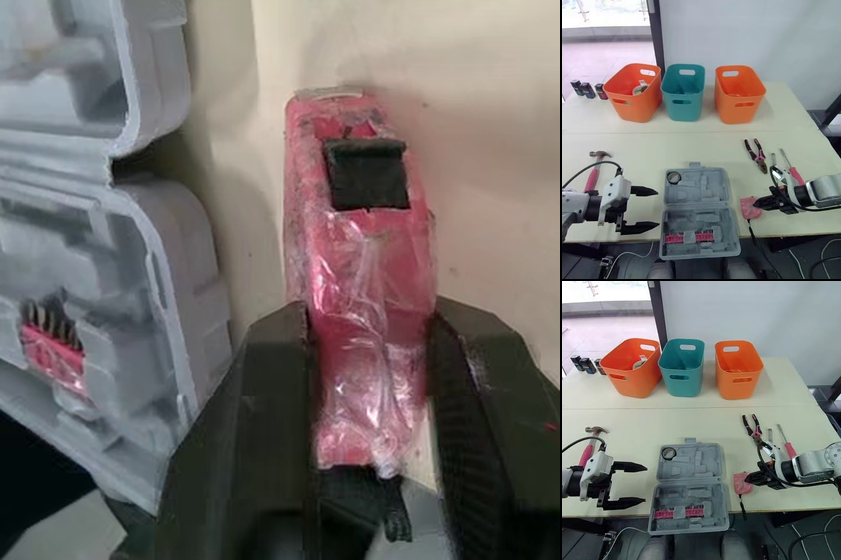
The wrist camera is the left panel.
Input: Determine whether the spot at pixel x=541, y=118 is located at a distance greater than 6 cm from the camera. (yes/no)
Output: yes
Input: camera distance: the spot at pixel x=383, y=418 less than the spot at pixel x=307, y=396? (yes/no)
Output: no
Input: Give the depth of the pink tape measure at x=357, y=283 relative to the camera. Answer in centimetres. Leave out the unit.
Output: 8.7
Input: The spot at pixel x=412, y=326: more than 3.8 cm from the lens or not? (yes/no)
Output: yes
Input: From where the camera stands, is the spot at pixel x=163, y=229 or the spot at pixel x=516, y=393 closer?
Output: spot at pixel x=516, y=393
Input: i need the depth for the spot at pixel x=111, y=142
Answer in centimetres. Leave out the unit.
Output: 14.9
